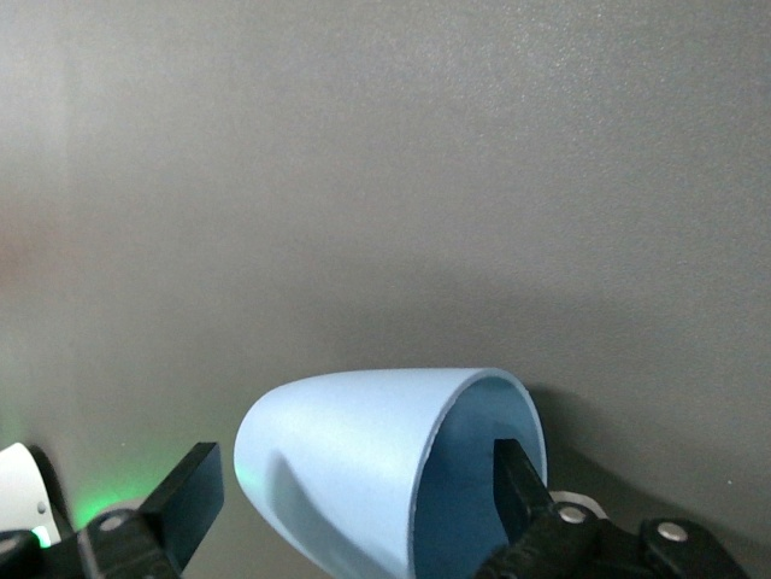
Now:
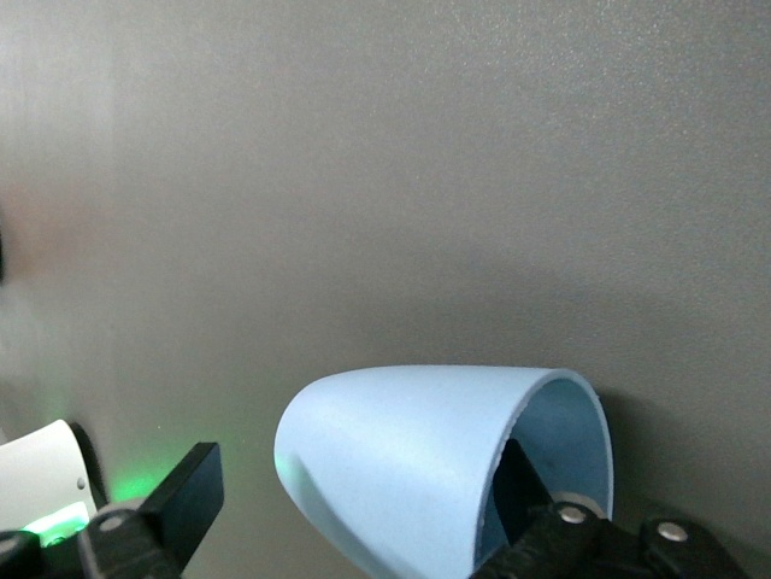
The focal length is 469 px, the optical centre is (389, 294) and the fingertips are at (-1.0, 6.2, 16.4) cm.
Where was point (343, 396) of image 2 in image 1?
[297, 402]
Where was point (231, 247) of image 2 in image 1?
[191, 263]
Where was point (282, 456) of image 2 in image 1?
[242, 463]
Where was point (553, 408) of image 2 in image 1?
[488, 405]
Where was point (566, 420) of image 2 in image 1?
[501, 416]
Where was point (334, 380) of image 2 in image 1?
[289, 387]
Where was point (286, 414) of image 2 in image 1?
[244, 422]
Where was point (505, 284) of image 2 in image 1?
[446, 291]
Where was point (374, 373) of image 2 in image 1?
[324, 380]
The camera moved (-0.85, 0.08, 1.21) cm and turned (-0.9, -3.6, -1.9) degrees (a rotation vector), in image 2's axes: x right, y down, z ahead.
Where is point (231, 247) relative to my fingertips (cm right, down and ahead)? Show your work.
Match in image 1: (191, 263)
Lens distortion: small
Without the rotation = (191, 263) rotated by (0.9, 3.6, 1.9) degrees = (226, 250)
Shift in x = 226 - 231 = -5 px, too small to triangulate
Estimated depth ~ 28.9 cm
Right of the camera = (x - centre x) * depth / focal length = (231 - 389) * 28.9 / 469 = -9.7 cm
Down from the camera = (y - centre y) * depth / focal length = (247 - 294) * 28.9 / 469 = -2.9 cm
From the fingertips = (right, down, depth) - fingertips = (-9.7, -2.9, 28.9) - (-1.0, 6.2, 16.4) = (-8.7, -9.1, 12.5) cm
Would closing now pinch that exact spot? no
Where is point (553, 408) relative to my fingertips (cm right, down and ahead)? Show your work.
Match in image 1: (488, 405)
Lens distortion: small
Without the rotation = (488, 405) rotated by (0.9, 3.6, 1.9) degrees = (515, 403)
Shift in x = 515 - 553 = -38 px
Pixels from centre = 515 - 389 = 126 px
Depth = (focal length * move right - pixels from centre * move ahead) / shift = (469 * (-0.85) - 126 * 1.21) / (-38) = (-398.65 - 152.46) / (-38) = -551.11 / (-38) = 14.5 cm
Right of the camera = (x - centre x) * depth / focal length = (553 - 389) * 14.5 / 469 = 5.1 cm
Down from the camera = (y - centre y) * depth / focal length = (408 - 294) * 14.5 / 469 = 3.5 cm
From the fingertips = (right, down, depth) - fingertips = (5.1, 3.5, 14.5) - (-1.0, 6.2, 16.4) = (6.1, -2.7, -1.9) cm
Would closing now pinch that exact spot? no
